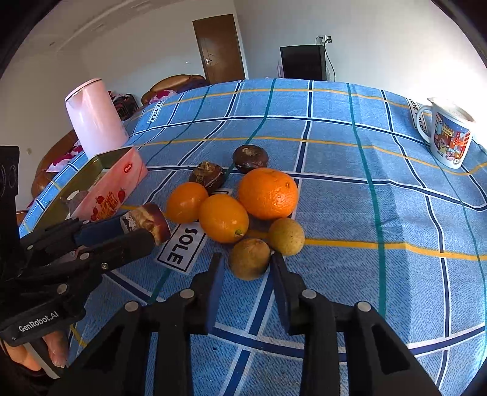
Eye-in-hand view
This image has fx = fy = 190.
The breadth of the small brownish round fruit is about 2.6cm.
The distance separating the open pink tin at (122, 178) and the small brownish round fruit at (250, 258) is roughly 20.2cm.
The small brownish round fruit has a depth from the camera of 11.1cm.
